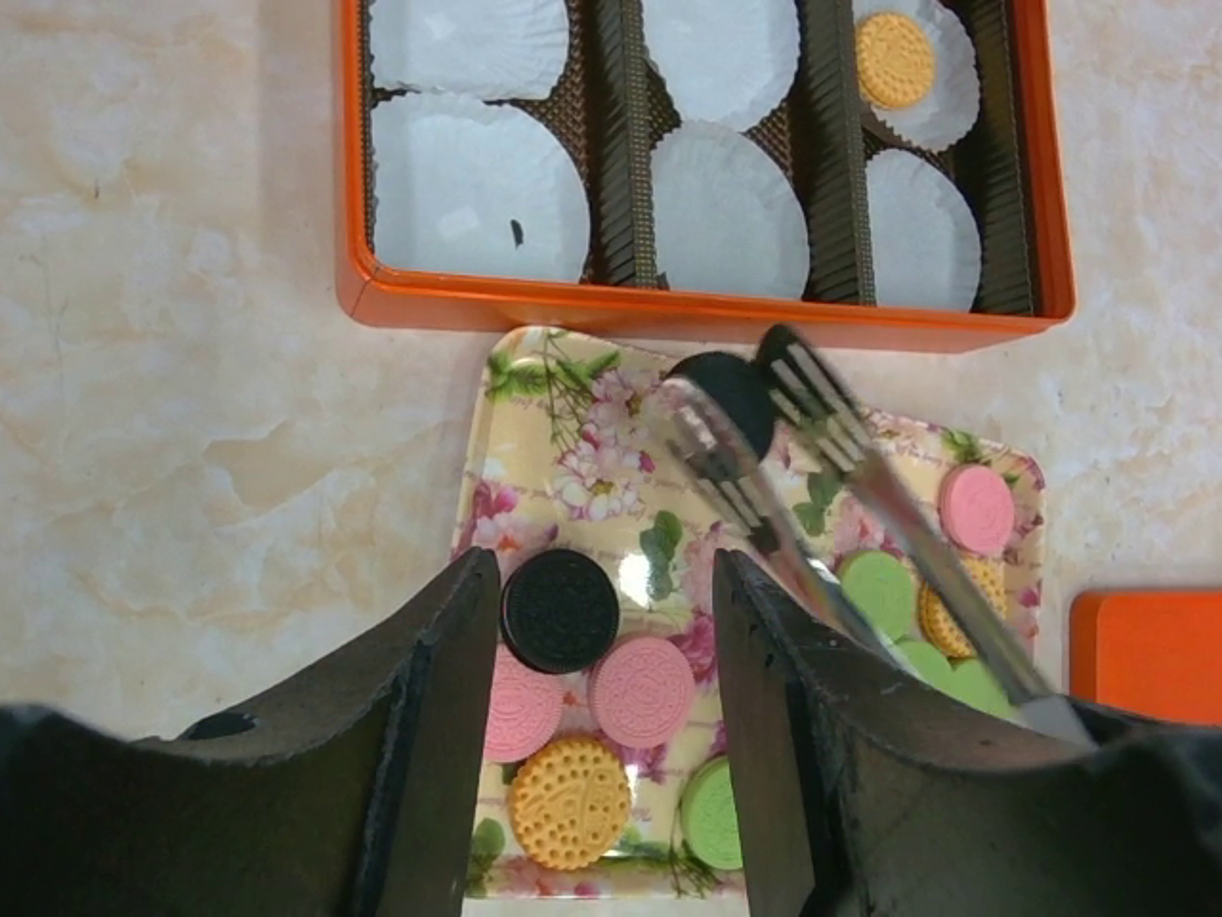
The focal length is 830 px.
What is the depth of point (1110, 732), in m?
0.234
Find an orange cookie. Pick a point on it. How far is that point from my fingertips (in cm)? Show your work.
Where the fingertips would meet: pixel (603, 566), depth ≈ 14.9 cm
Orange cookie: pixel (569, 788), depth ≈ 31.3 cm
Ahead = object depth - fingertip depth = 31.3 - 14.9 = 16.4 cm
Right of the fingertips ≈ -1.3 cm
Down from the fingertips ≈ 10.6 cm
Straight-line distance = sqrt(ahead^2 + right^2 + down^2) = sqrt(16.4^2 + (-1.3)^2 + 10.6^2) = 19.6 cm
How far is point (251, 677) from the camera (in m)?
0.288
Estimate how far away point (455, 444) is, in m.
0.322
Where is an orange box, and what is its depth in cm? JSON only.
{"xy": [390, 297], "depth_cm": 27.7}
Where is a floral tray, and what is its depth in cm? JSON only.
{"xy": [575, 486], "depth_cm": 33.5}
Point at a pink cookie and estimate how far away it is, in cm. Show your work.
Position in the image: (642, 688)
Edge pixels: (603, 731), (680, 654)
Size in pixels = sqrt((680 - 603)^2 + (731 - 654)^2) = 109 px
Real size ≈ 4.4 cm
Depth = focal length * real size / size in pixels = 830 * 4.4 / 109 = 33.5 cm
